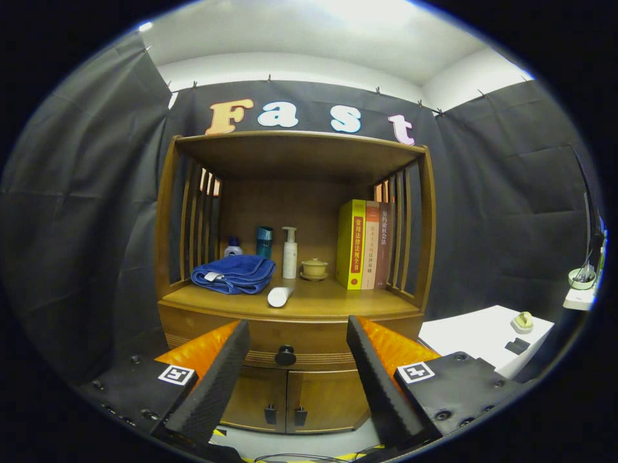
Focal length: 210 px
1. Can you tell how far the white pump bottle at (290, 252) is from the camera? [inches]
28.3 inches.
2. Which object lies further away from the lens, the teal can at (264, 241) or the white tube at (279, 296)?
The teal can.
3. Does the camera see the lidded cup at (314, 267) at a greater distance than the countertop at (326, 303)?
Yep.
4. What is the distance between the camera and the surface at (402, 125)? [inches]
61.4 inches.
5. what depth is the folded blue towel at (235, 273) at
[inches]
19.0 inches.
